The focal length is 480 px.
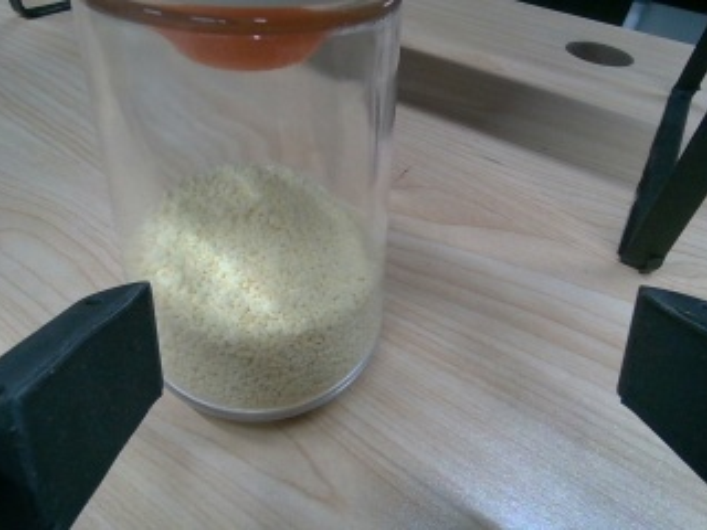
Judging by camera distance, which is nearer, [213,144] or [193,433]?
[213,144]

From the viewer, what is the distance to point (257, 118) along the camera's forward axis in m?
0.092

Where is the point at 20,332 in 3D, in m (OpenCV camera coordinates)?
(-0.115, 0.023, 0.162)

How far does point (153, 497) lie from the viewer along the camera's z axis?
0.130 metres

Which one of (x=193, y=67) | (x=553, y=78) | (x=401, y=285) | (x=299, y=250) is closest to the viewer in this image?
(x=193, y=67)

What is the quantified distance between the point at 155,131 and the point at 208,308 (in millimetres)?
43

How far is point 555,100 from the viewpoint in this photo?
0.328m

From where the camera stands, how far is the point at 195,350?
122 mm

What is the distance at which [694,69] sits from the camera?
331 mm

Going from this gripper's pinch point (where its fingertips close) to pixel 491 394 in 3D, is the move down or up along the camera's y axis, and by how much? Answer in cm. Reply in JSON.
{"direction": "down", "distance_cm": 3.5}

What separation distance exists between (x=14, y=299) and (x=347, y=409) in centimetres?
12.8

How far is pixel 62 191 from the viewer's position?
21.7 centimetres

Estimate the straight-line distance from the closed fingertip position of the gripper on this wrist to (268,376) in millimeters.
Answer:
39

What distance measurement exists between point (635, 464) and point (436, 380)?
0.216ft

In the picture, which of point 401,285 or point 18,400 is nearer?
point 18,400

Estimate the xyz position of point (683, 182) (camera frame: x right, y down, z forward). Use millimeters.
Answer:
(123, -31, 179)

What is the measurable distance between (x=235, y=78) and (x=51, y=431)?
0.207 ft

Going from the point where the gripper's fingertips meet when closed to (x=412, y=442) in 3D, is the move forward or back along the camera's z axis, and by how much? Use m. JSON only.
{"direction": "forward", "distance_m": 0.036}

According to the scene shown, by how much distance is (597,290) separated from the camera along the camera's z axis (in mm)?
203

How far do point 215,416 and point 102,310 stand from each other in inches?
2.84

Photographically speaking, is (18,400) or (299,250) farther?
(299,250)

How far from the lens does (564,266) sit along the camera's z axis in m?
0.212

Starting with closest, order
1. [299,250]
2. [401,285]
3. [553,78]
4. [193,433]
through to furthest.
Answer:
[299,250]
[193,433]
[401,285]
[553,78]

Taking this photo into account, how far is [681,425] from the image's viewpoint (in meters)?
0.080

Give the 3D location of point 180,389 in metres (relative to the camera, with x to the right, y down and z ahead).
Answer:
(-0.050, 0.036, 0.138)

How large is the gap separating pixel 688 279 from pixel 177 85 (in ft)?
0.734

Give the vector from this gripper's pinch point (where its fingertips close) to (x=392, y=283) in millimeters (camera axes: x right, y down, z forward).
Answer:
(8, -1, 82)
